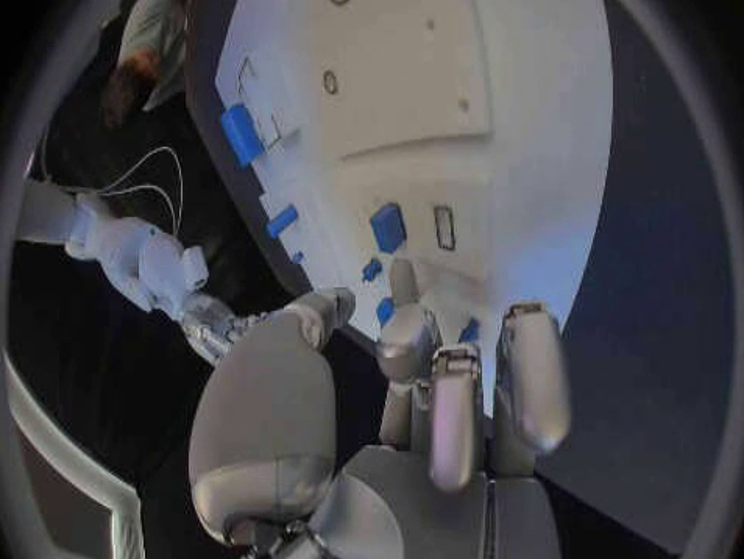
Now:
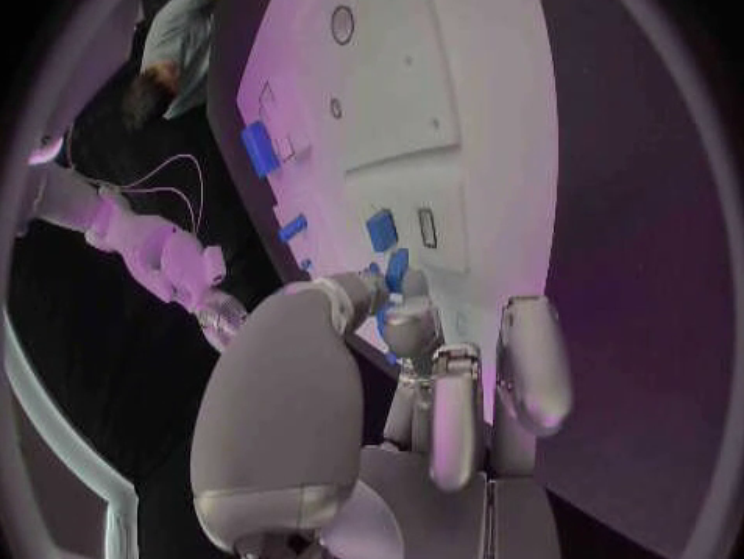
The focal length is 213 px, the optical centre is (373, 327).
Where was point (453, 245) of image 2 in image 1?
[474, 249]
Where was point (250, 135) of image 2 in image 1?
[231, 120]
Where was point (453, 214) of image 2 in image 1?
[477, 215]
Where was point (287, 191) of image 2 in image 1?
[275, 179]
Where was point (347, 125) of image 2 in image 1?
[345, 103]
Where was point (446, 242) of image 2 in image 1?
[467, 245]
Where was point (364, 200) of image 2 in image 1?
[365, 191]
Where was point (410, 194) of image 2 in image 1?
[425, 188]
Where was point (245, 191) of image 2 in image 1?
[230, 180]
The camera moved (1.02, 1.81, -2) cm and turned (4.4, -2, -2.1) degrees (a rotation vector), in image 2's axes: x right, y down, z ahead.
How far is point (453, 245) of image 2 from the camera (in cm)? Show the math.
Same point in image 1: (474, 249)
Lens distortion: too large to triangulate
Depth: about 12.9 cm
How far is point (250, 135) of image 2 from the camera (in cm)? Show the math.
Same point in image 1: (231, 120)
Lens distortion: too large to triangulate
Depth: about 20.2 cm
